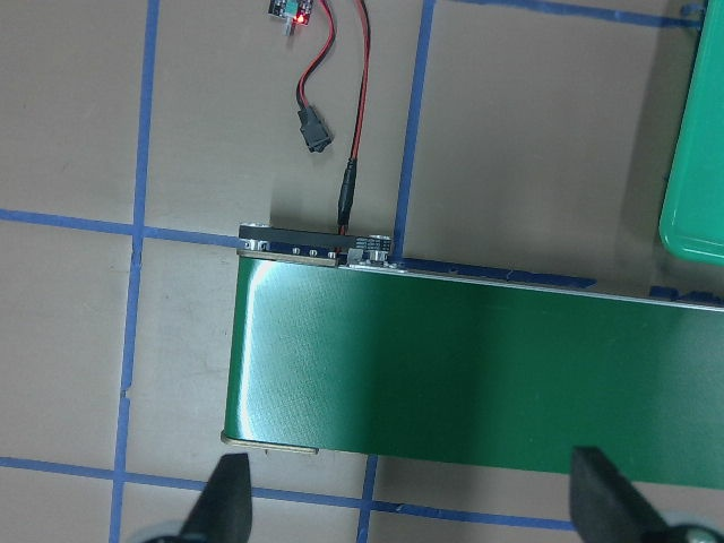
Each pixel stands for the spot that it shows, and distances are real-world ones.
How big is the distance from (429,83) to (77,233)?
0.35 meters

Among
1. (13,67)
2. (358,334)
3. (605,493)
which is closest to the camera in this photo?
(605,493)

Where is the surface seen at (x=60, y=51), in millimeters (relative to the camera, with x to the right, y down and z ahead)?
(-271, -198, 465)

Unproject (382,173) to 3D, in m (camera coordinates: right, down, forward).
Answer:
(0.016, -0.091, 0.476)

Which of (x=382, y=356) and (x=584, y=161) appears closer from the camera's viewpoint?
(x=382, y=356)

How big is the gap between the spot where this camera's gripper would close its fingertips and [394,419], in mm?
269

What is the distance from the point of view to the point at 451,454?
42.4 cm

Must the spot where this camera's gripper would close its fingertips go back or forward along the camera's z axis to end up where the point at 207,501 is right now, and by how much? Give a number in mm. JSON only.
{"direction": "back", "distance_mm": 41}

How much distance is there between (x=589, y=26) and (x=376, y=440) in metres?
0.40

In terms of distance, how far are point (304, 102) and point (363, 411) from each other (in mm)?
272

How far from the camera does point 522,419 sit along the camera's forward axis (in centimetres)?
42.2

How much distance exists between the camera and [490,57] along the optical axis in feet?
1.53

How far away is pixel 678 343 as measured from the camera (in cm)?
41.6

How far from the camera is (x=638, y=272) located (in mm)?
484

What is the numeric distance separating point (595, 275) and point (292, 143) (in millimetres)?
303

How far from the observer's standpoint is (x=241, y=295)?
417 millimetres

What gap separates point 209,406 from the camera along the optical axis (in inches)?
19.66

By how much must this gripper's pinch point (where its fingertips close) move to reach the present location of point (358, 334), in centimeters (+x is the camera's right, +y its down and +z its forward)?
(-1.8, -0.9, 25.7)

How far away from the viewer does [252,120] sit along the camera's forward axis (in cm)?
47.1

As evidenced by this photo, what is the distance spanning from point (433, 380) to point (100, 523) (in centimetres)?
36.4

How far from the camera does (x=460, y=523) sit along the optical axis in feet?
1.68

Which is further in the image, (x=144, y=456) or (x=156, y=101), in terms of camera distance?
(x=144, y=456)

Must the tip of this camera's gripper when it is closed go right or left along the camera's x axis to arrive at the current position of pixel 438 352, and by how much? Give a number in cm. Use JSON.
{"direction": "right", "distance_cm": 4.6}

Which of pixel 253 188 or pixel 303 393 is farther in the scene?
pixel 253 188

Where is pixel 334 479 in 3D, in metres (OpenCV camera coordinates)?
(-0.030, 0.198, 0.506)

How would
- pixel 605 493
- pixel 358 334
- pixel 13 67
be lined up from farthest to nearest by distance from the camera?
pixel 13 67, pixel 358 334, pixel 605 493

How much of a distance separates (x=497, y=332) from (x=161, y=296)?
0.30 meters
